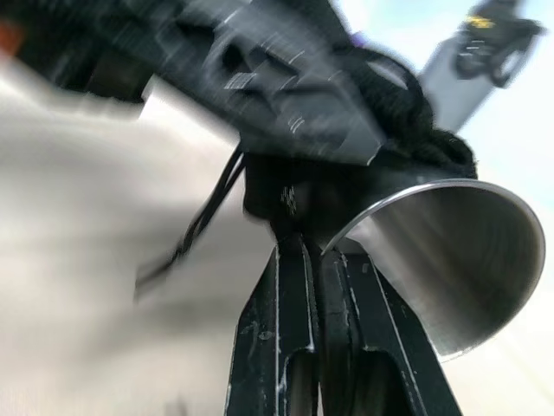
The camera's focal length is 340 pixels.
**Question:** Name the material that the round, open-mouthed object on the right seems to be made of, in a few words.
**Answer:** Shiny metal, likely steel

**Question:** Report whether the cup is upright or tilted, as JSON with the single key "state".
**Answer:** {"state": "tilted"}

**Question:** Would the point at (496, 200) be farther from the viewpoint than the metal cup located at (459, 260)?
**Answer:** Nope.

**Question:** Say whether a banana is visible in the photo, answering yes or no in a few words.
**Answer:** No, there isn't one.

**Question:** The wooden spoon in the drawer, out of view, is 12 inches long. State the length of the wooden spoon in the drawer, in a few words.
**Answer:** 12 inches

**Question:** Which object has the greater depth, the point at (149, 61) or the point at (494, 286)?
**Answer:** The point at (494, 286).

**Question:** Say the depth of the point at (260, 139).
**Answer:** 7.5 cm.

